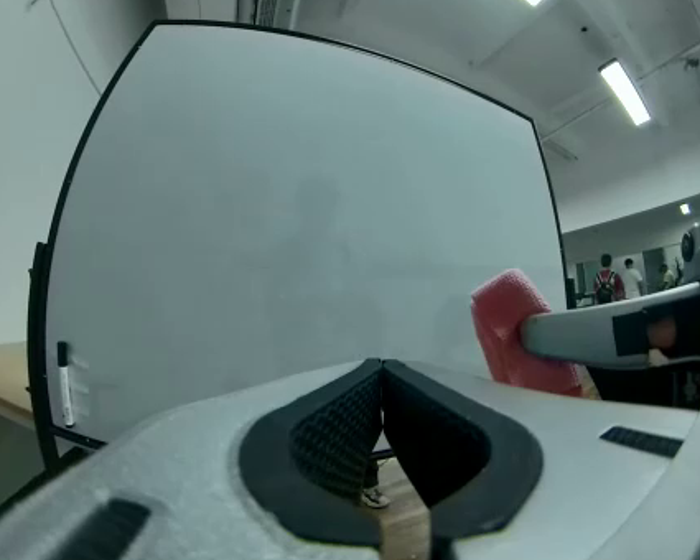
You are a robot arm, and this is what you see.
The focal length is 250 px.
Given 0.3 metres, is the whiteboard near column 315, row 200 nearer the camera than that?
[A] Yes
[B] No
[B]
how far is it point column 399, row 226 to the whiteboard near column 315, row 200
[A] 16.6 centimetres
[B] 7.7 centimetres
[A]
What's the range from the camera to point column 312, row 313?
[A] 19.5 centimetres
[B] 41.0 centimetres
[B]
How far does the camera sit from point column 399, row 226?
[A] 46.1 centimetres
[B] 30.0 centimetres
[A]
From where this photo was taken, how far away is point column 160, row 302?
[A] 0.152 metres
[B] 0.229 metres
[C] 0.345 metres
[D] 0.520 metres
[C]
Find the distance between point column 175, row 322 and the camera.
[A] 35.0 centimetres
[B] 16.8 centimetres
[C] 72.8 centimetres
[A]
